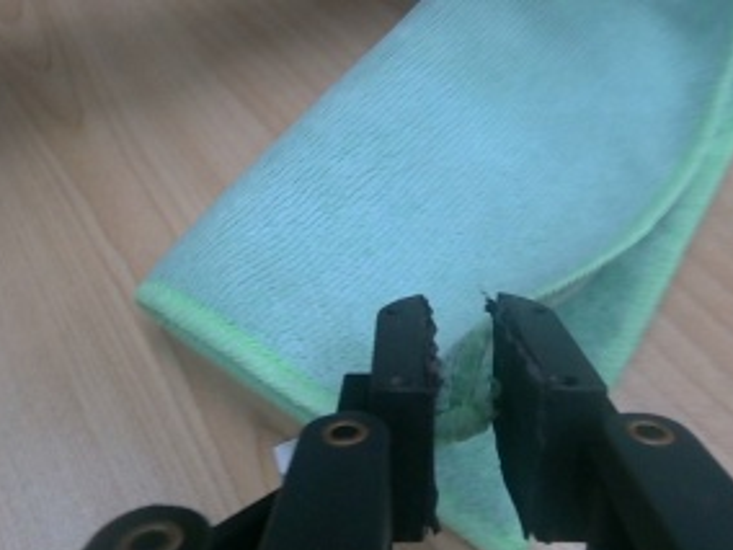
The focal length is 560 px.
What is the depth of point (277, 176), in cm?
17.8
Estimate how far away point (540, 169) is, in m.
0.184
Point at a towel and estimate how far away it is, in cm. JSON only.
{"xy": [507, 161], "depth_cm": 18.5}
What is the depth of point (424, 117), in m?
0.189
